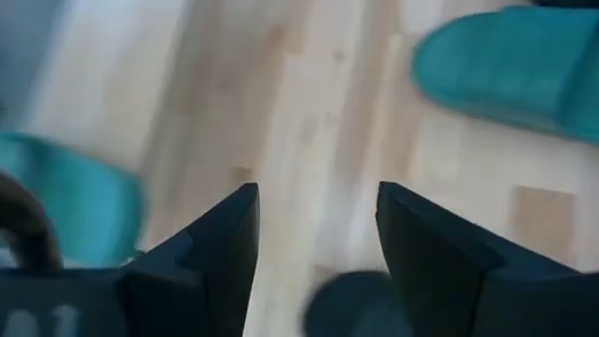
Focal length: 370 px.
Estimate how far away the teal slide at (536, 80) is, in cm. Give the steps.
Actual size ≈ 9.7 cm
Endpoints: (526, 127), (554, 8)
Apparent size = √((554 − 526)² + (127 − 8)²) = 122 px
Depth = focal length × actual size / apparent size = 370 × 9.7 / 122 = 29.4 cm
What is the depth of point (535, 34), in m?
0.295
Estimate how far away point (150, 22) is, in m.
0.365
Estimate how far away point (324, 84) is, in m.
0.435
